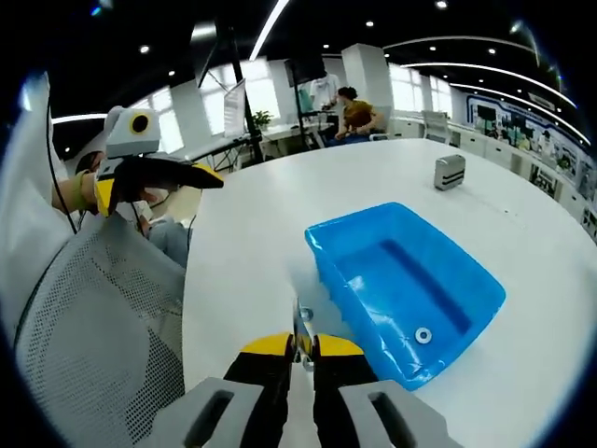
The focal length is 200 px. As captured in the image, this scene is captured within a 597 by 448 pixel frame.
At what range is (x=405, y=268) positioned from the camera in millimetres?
195

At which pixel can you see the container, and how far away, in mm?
(355, 270), 207 mm

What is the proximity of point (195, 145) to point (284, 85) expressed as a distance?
2157 millimetres

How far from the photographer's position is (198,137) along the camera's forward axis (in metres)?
3.092

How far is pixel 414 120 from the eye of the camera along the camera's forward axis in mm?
2144

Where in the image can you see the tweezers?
(299,329)

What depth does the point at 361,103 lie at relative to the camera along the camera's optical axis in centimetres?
161.5

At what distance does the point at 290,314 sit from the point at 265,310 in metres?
0.027

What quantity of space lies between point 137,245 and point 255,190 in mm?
310

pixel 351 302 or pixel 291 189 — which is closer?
pixel 351 302

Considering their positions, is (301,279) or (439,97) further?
(439,97)

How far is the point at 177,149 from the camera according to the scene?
3.049 meters

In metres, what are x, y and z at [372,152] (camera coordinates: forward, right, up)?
(0.607, 0.250, 0.300)

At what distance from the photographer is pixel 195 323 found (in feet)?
0.587

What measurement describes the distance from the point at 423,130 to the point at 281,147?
83.74 inches

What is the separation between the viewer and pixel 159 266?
0.715ft

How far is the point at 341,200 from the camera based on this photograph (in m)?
0.348

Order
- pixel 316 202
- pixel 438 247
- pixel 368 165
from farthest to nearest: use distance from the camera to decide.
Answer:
pixel 368 165, pixel 316 202, pixel 438 247

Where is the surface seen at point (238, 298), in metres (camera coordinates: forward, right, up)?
(0.203, -0.069, -0.066)
